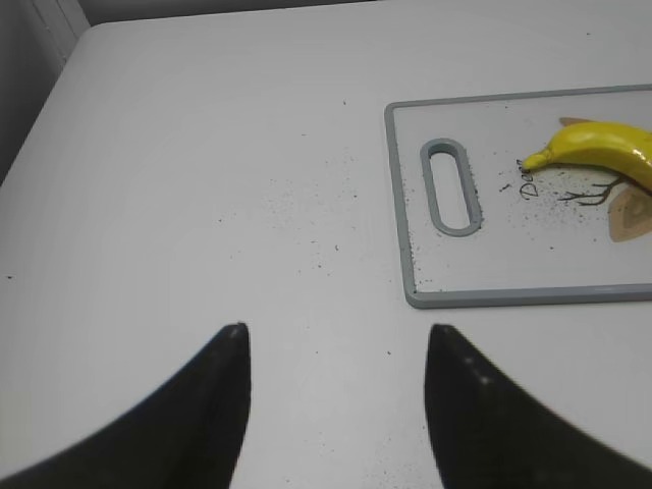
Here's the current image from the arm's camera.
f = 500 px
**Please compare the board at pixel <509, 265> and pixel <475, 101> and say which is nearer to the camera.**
Pretty sure it's the board at pixel <509, 265>.

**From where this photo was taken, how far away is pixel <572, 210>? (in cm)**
It's roughly 39.9 centimetres from the lens.

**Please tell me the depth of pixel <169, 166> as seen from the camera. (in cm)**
It's roughly 47.6 centimetres from the lens.

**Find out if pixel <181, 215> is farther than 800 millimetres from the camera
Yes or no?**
No

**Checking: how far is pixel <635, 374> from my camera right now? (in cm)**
About 32.3 centimetres.

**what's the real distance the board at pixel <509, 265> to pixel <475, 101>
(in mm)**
Around 192 millimetres, point to point.

